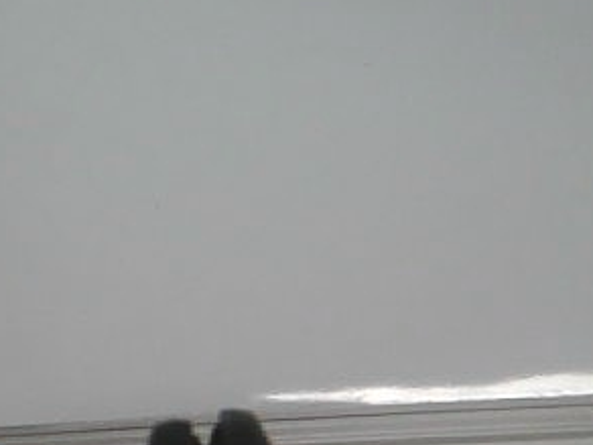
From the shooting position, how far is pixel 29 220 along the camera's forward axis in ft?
0.944

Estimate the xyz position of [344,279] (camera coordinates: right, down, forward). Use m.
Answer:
(0.013, 0.016, 0.282)

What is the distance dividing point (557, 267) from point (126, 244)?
0.396ft

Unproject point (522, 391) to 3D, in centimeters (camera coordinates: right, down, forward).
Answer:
(6.1, 4.6, 27.6)

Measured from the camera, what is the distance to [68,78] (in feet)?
0.966

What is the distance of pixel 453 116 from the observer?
28.9cm

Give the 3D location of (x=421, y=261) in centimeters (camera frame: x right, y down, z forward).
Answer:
(3.5, 1.1, 28.3)

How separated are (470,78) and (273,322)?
0.294 feet

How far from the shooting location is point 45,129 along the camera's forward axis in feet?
0.959

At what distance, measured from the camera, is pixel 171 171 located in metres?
0.289

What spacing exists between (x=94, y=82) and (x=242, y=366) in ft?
0.313

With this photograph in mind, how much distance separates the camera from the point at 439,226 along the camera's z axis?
284 mm

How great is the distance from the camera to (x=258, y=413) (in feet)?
0.906

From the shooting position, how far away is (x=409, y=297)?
28.1cm

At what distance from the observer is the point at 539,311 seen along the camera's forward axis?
0.917ft

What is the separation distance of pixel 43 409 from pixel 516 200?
0.146 metres

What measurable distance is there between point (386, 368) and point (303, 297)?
0.098ft
